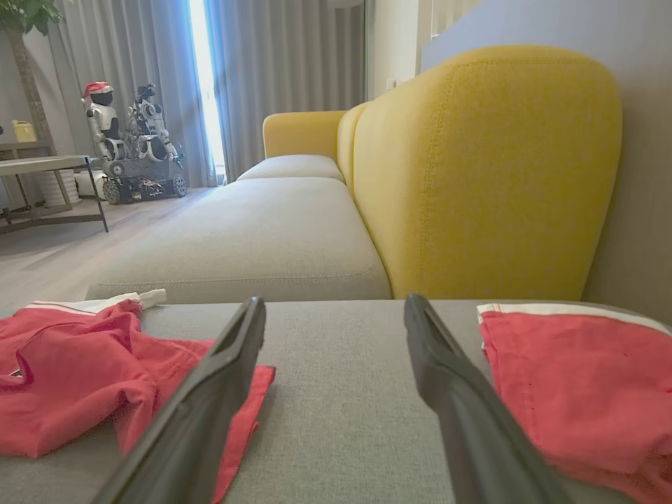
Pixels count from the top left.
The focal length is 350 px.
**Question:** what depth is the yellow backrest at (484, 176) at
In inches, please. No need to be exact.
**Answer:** 20 in.

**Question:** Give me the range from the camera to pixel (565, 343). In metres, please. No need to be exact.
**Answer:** 0.25 m.

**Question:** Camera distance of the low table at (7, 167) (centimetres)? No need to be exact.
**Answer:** 164 cm.

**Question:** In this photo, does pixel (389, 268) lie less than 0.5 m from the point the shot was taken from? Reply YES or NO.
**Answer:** NO.

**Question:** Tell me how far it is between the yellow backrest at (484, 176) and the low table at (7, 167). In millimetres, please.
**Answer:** 2172 mm.

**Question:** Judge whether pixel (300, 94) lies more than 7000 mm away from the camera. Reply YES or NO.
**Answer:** NO.

